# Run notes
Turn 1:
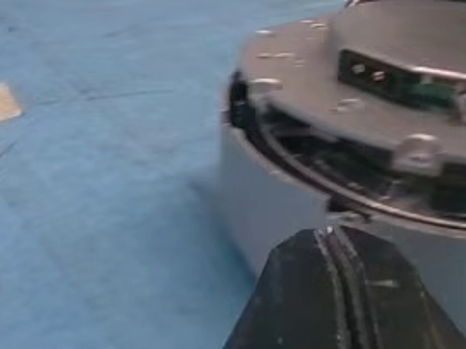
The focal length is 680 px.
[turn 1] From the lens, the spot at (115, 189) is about 17.0 centimetres away.
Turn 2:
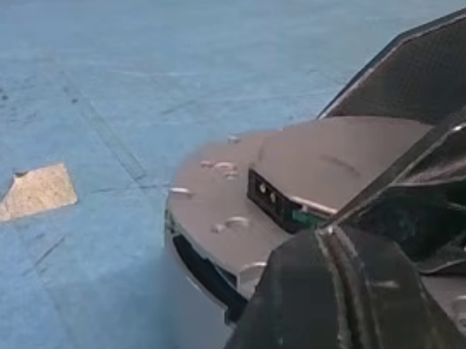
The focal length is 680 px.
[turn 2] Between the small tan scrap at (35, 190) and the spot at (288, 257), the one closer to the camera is the spot at (288, 257).
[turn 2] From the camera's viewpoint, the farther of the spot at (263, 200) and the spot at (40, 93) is the spot at (40, 93).
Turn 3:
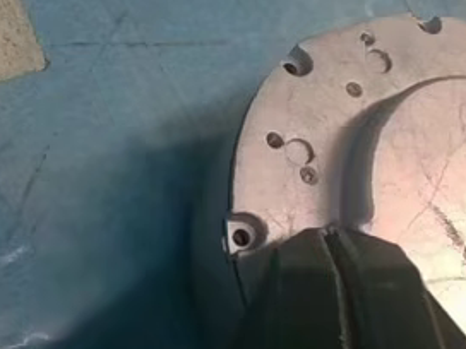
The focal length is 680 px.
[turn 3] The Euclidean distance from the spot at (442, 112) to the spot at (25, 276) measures 8.1 centimetres.
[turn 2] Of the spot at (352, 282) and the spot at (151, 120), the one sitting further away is the spot at (151, 120).
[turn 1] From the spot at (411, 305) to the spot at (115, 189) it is 10.8 centimetres.
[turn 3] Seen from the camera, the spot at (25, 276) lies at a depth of 10.9 centimetres.
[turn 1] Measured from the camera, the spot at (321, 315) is 7.3 centimetres away.
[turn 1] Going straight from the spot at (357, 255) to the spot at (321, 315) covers 1.6 centimetres.
